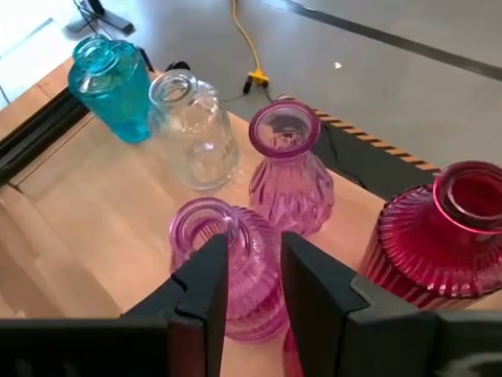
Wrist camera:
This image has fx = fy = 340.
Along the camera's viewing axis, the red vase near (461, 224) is 12.2 centimetres out.
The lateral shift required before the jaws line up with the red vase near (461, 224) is 7.7 centimetres to the right.
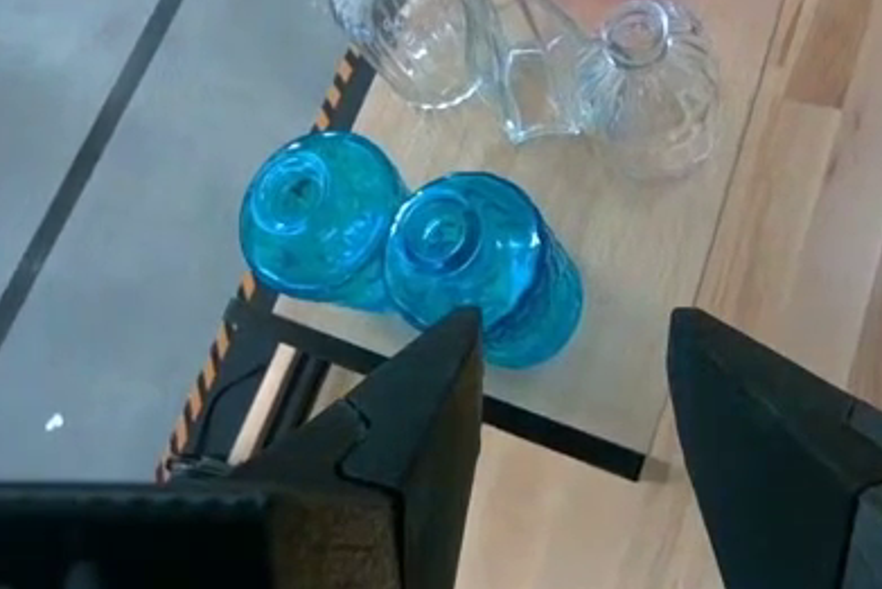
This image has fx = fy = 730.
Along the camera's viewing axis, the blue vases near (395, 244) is 25.3 centimetres out.
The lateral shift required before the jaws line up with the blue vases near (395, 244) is 5.3 centimetres to the left.
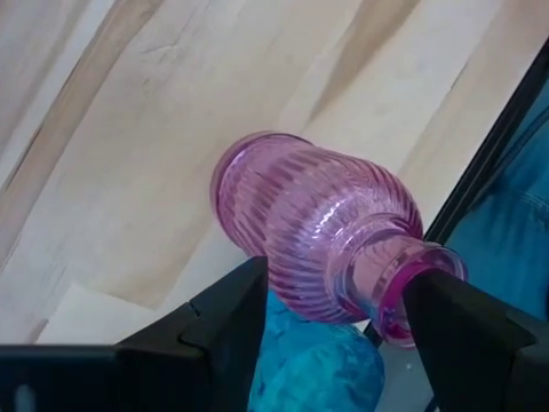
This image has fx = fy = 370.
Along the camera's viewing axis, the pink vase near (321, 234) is 11.6 centimetres out.
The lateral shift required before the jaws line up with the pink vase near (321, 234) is 0.5 centimetres to the left.
